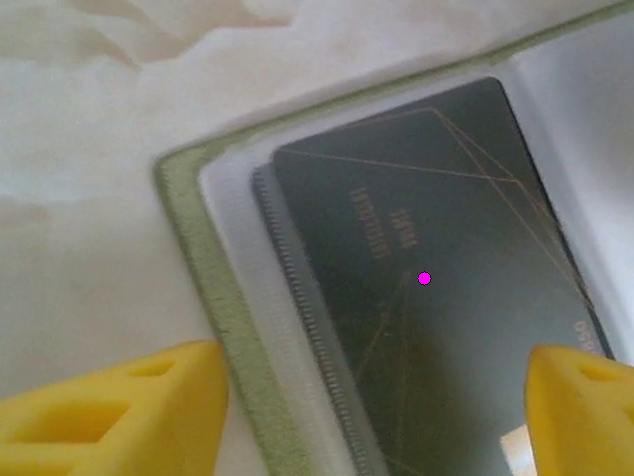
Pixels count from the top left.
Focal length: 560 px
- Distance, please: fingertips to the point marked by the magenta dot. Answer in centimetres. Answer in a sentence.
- It's 3.4cm.
